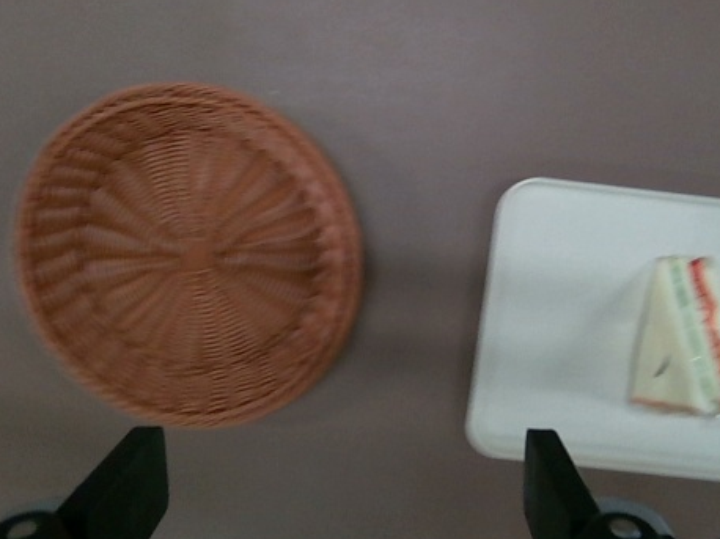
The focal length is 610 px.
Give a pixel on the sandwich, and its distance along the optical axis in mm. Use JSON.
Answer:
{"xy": [689, 359], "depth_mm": 484}

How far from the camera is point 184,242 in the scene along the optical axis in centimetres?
55.8

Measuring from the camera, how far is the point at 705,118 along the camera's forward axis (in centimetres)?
51.2

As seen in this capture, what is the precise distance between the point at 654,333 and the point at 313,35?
0.41 m

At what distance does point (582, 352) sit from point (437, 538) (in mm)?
233

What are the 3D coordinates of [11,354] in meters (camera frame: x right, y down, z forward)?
(-0.330, 0.080, 0.602)

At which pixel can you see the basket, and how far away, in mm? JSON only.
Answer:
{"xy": [189, 256], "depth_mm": 560}

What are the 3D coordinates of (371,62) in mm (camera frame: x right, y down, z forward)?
(11, -181, 523)

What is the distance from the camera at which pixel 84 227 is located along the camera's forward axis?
0.56 m

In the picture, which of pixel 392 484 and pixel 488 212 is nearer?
pixel 488 212

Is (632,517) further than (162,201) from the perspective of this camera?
No

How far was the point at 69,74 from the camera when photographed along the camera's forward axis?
54.5cm

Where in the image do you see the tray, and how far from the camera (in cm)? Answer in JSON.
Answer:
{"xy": [565, 329], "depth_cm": 55.7}

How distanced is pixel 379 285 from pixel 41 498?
0.40 meters

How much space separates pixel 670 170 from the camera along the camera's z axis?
0.52 meters

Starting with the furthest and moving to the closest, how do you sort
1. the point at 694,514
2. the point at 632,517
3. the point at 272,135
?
the point at 694,514 > the point at 272,135 > the point at 632,517

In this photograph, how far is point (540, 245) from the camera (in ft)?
1.78

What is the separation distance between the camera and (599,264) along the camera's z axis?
1.782 feet

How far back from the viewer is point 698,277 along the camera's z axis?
0.53 metres

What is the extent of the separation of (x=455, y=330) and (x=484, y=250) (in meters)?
0.08
